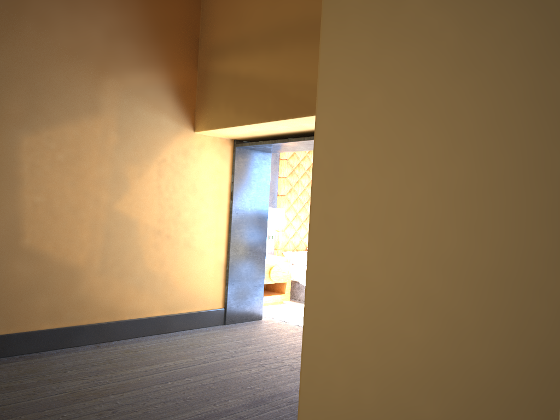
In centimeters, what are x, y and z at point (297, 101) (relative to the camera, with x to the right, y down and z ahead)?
(15, -103, 422)

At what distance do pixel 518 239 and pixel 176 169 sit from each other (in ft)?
16.0

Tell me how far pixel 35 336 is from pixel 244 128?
2.73 metres

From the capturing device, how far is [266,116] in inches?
178

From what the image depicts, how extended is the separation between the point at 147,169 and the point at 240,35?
5.38 feet

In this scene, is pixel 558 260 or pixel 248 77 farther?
pixel 248 77

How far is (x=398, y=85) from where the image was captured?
70 cm

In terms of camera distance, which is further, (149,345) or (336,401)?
(149,345)

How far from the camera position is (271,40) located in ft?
14.7

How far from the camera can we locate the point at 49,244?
4.36 metres

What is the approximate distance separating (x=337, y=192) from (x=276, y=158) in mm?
7093

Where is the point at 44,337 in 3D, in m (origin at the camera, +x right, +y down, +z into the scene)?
(-2.11, 1.05, 4.35)

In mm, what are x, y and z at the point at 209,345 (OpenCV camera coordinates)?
(-703, 1258, 4852)

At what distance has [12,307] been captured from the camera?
4.18 m

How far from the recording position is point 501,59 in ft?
1.96

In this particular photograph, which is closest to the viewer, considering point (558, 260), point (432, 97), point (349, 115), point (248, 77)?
point (558, 260)

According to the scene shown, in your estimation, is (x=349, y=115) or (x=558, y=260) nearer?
(x=558, y=260)

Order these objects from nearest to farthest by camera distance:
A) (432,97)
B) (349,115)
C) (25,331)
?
(432,97) < (349,115) < (25,331)

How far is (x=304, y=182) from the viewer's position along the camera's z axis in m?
8.23

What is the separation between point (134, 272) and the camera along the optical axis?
4.95 meters

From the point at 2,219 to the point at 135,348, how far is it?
1.65m

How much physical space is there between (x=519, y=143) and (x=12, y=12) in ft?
15.1

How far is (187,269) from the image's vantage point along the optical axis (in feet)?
17.7
